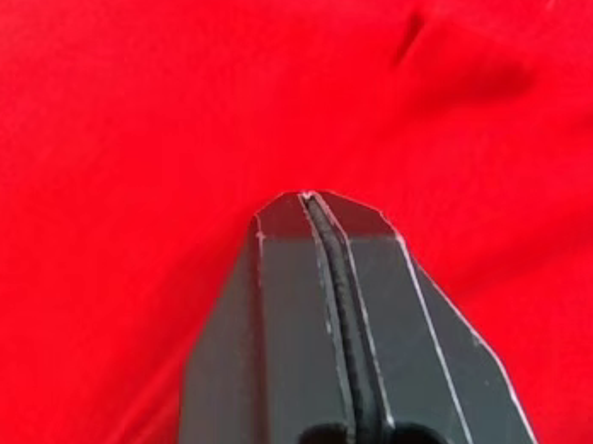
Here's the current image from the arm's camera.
Could you estimate how far the spot at (106, 19) is from the camera, in centimeters? Reply in plain English.

Its depth is about 12.2 cm.

For this photo, is the spot at (546, 152) or the spot at (358, 220) closer to the camera? Reply in plain English.

The spot at (358, 220) is closest.

More than 20 cm between the camera and the spot at (60, 123)?

no

